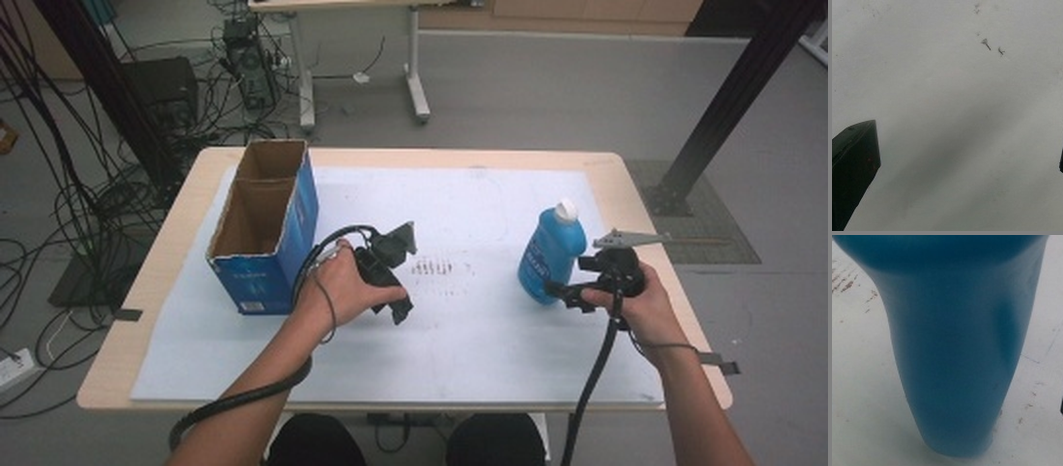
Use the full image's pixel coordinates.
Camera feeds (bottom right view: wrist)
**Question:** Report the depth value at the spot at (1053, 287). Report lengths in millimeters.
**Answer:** 292 mm.

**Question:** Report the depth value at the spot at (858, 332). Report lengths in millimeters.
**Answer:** 262 mm.

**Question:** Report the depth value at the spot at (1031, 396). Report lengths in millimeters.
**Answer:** 229 mm.

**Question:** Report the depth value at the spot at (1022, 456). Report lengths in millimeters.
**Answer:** 202 mm.

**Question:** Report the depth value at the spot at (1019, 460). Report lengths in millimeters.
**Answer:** 200 mm.

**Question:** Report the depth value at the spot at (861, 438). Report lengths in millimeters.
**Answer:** 208 mm.

